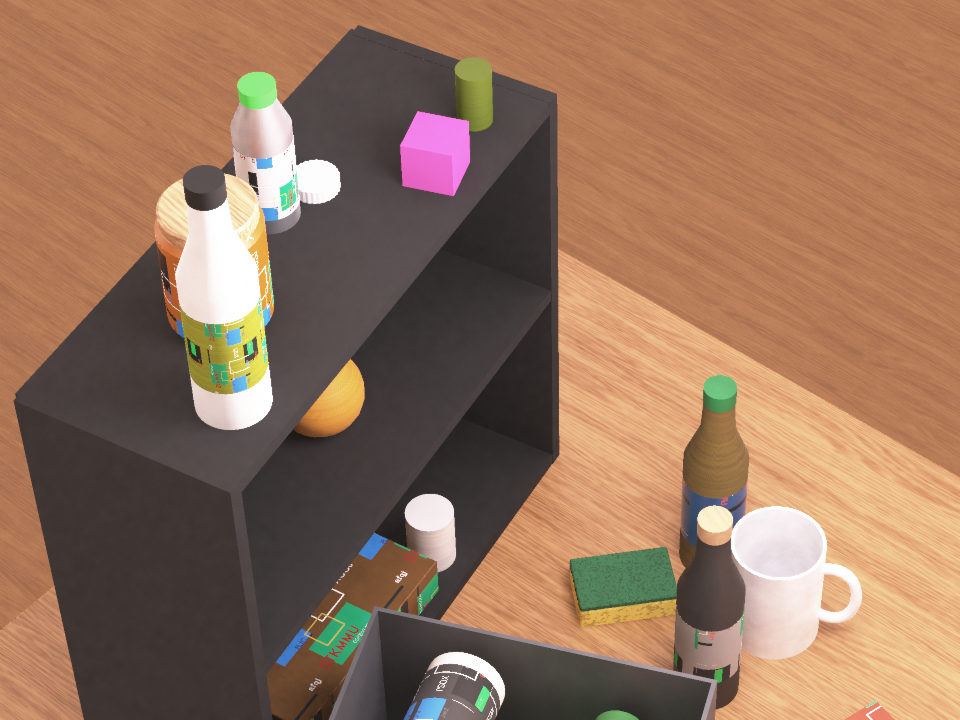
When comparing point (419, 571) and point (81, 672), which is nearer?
point (81, 672)

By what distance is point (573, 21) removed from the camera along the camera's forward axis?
4302 mm

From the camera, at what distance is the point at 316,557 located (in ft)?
7.41

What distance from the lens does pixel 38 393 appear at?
2086mm

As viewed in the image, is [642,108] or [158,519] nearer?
[158,519]

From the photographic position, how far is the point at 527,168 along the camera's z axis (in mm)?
2377

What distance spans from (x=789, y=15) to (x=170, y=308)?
236.8cm

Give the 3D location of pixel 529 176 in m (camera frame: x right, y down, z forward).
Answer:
(0.044, -0.162, 2.382)

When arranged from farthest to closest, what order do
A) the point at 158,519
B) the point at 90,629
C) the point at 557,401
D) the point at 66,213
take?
the point at 66,213
the point at 557,401
the point at 90,629
the point at 158,519

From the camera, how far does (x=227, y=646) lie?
7.101 ft

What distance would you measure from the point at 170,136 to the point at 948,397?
1.26 m

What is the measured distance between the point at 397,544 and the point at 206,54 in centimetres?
191.6

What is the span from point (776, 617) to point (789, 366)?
53.85 inches

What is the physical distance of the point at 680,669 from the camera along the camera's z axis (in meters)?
2.41

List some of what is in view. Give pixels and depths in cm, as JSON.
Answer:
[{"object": "bottle", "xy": [713, 463], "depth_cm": 243.1}]

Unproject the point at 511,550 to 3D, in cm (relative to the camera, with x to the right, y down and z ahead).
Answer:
(3.0, 18.1, 256.8)

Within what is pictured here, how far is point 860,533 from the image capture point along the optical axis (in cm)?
257.2

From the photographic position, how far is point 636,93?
13.703ft
